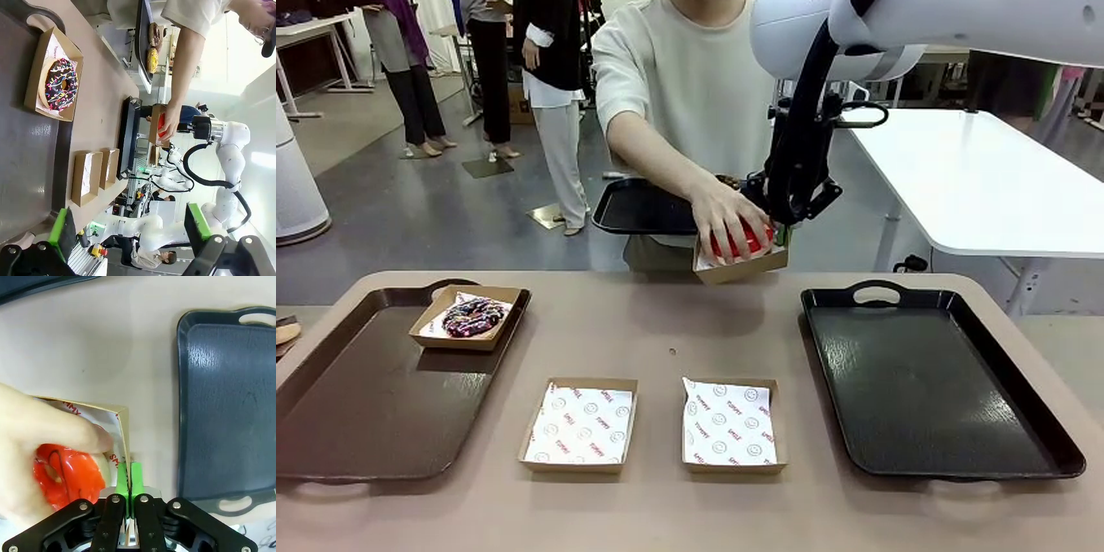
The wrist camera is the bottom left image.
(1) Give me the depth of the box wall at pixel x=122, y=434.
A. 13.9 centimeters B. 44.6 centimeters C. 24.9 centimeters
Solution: A. 13.9 centimeters
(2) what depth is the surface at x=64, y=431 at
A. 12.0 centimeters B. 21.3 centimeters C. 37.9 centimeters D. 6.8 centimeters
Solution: A. 12.0 centimeters
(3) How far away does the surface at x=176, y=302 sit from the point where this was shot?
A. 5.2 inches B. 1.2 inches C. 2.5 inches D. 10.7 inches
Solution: D. 10.7 inches
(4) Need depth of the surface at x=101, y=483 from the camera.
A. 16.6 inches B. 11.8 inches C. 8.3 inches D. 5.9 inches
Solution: D. 5.9 inches
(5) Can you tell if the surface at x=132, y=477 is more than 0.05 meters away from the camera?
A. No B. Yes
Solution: B. Yes
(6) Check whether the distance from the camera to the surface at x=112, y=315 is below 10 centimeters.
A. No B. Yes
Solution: A. No
